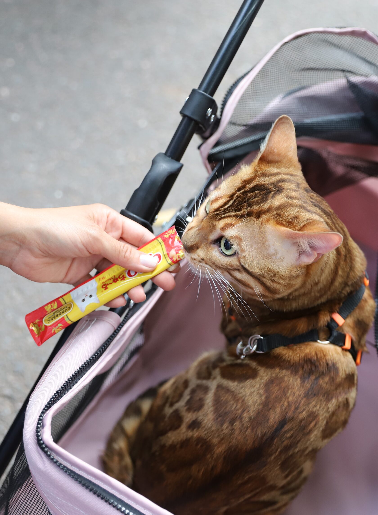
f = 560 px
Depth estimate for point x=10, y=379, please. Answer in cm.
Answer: 62
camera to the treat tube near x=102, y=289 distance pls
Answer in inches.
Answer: 18
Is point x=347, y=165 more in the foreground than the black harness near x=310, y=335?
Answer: No
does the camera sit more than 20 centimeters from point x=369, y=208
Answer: Yes
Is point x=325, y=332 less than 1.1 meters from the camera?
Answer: Yes
